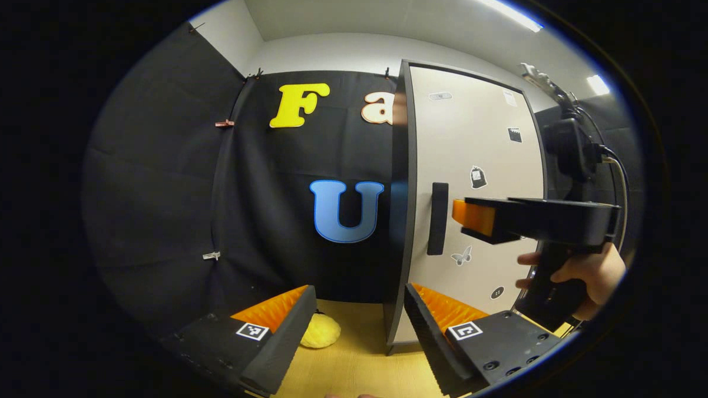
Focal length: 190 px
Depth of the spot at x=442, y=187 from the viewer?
Roughly 313 mm from the viewpoint.

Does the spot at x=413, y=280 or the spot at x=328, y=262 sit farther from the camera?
I think the spot at x=328, y=262.

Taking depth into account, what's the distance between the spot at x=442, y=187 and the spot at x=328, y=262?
Roughly 737 mm in a straight line.

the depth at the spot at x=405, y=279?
Estimated at 355 mm.

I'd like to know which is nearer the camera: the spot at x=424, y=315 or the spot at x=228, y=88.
It's the spot at x=424, y=315.

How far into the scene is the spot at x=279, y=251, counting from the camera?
Somewhere near 863 mm.

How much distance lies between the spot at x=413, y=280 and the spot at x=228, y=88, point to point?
Close to 1260 mm.

